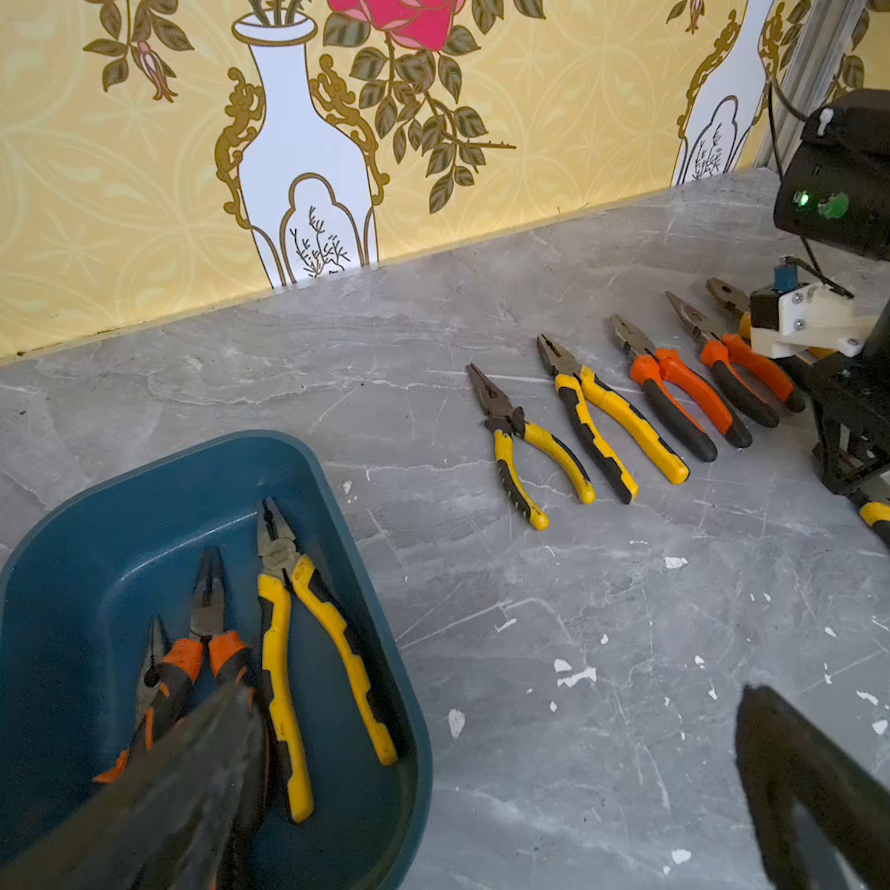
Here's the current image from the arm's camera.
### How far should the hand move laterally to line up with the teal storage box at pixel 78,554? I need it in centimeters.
23.7 centimeters left to line up with the teal storage box at pixel 78,554.

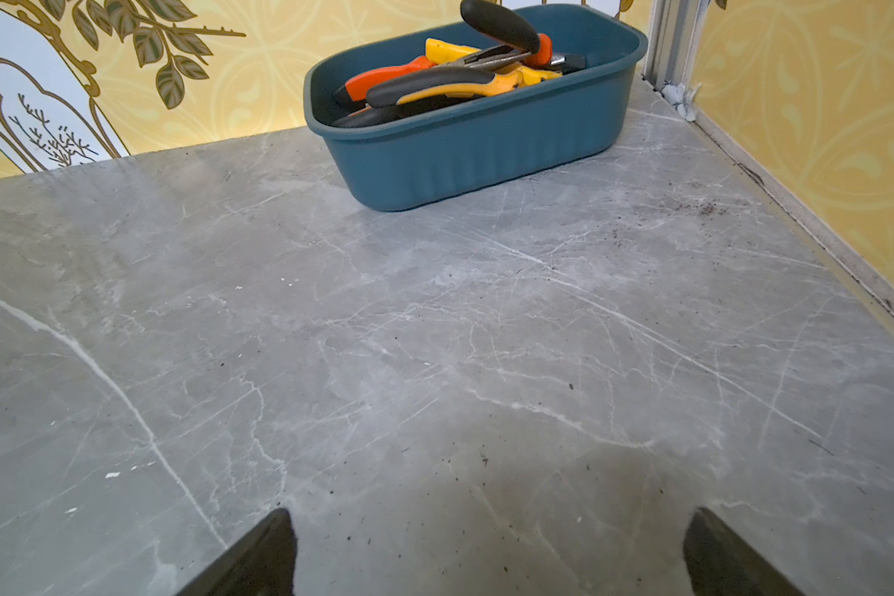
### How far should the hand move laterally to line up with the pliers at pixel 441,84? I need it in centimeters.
3.0 centimeters left to line up with the pliers at pixel 441,84.

